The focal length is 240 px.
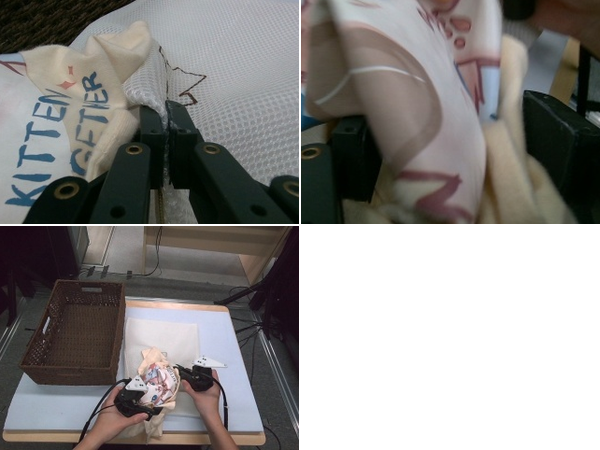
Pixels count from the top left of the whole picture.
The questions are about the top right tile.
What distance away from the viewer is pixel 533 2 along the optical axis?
0.185 metres

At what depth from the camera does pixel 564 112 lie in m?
0.088

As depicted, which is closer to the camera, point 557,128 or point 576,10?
point 557,128

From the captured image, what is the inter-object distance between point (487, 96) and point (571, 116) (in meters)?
0.030

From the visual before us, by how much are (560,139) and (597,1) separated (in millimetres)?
131

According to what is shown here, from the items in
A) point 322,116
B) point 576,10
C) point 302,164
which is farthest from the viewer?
point 576,10

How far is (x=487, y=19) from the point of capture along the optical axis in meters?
0.099

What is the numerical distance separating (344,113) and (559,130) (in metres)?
0.073

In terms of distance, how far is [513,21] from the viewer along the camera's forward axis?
207 millimetres

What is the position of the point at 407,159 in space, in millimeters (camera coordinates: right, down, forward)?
(-12, 13, 66)

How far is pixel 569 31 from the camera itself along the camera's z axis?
0.646ft

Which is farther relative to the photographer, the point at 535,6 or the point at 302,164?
the point at 535,6

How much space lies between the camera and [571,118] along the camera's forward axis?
84mm

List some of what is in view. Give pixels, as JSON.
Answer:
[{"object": "garment", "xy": [406, 81]}]

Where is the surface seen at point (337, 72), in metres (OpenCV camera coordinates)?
(-0.038, -0.013, 0.078)

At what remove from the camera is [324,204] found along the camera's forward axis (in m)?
0.054

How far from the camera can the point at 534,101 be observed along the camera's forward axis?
0.101m

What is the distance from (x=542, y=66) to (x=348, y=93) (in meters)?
0.198
